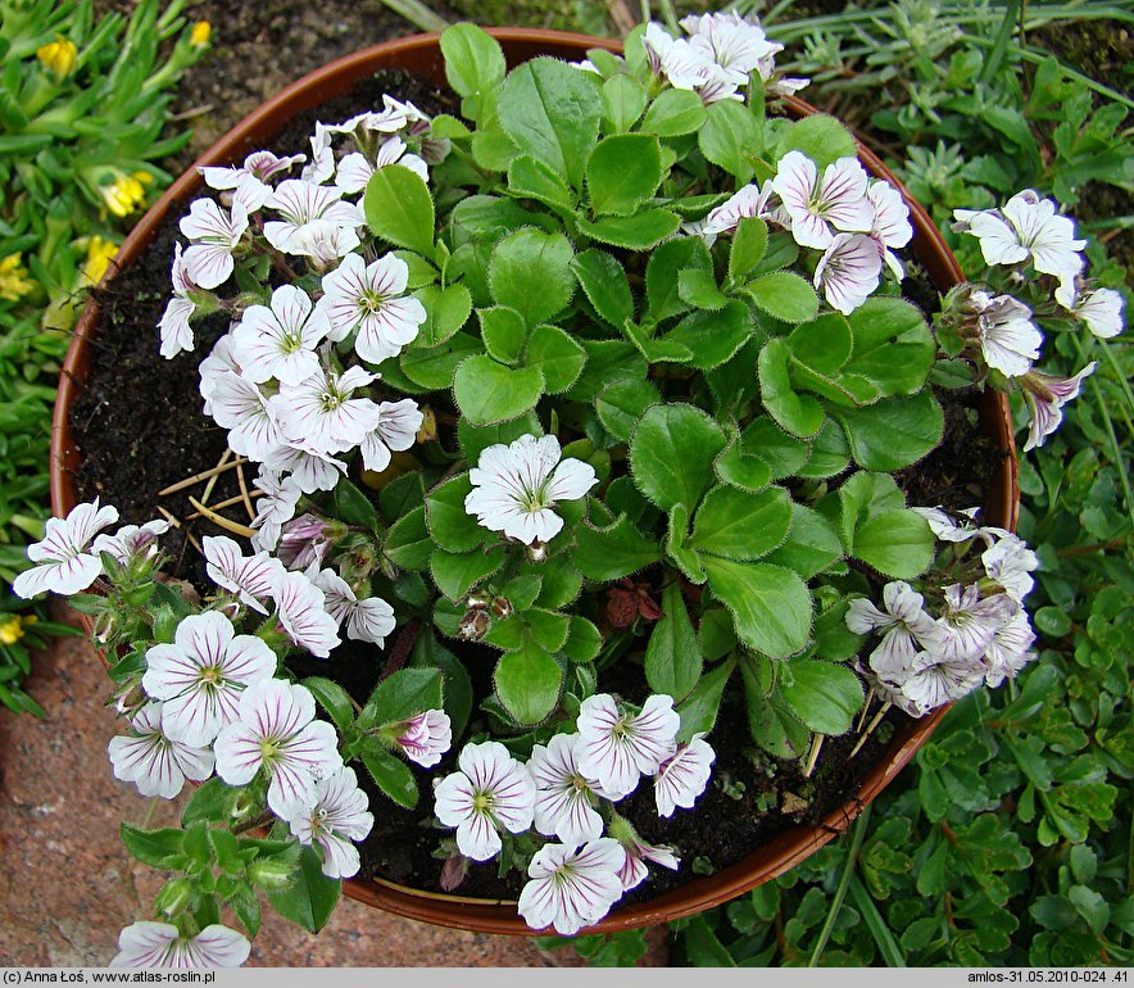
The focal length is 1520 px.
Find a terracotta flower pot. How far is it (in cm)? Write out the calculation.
Location: (429, 67)
Opposite edges: (267, 105), (813, 852)
Size in pixels = sqrt((813 - 267)^2 + (852 - 105)^2) = 925 px
True size: about 15.7 cm
Distance from the camera = focal length * true size / size in pixels = 1520 * 15.7 / 925 = 25.8 cm
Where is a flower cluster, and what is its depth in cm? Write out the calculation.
Location: (576, 806)
Opposite edges: (471, 857), (702, 739)
Size in pixels = sqrt((702 - 471)^2 + (857 - 739)^2) = 259 px
True size: about 3.7 cm
Distance from the camera = focal length * true size / size in pixels = 1520 * 3.7 / 259 = 21.7 cm
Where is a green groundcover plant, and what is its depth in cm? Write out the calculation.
Location: (554, 476)
Opposite edges: (123, 776), (1032, 191)
Size in pixels = sqrt((1032 - 123)^2 + (776 - 191)^2) = 1081 px
True size: about 16.0 cm
Distance from the camera = focal length * true size / size in pixels = 1520 * 16.0 / 1081 = 22.5 cm
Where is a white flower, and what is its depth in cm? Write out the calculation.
Location: (180, 947)
Opposite edges: (118, 946), (250, 948)
Size in pixels = sqrt((250 - 118)^2 + (948 - 946)^2) = 132 px
True size: about 1.7 cm
Distance from the camera = focal length * true size / size in pixels = 1520 * 1.7 / 132 = 19.6 cm
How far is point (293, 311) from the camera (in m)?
0.215
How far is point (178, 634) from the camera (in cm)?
20.0
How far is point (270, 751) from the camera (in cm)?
19.9
